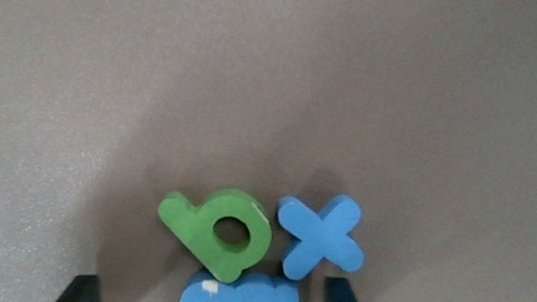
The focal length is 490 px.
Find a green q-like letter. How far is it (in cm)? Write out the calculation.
Location: (191, 222)
Edge pixels: (189, 250), (248, 194)
Apparent size = sqrt((248 - 189)^2 + (250 - 194)^2) = 81 px
Physical size: about 2.4 cm
Depth = focal length * physical size / apparent size = 490 * 2.4 / 81 = 14.5 cm
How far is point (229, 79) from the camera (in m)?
0.147
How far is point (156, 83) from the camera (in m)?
0.147
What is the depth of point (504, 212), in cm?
15.1
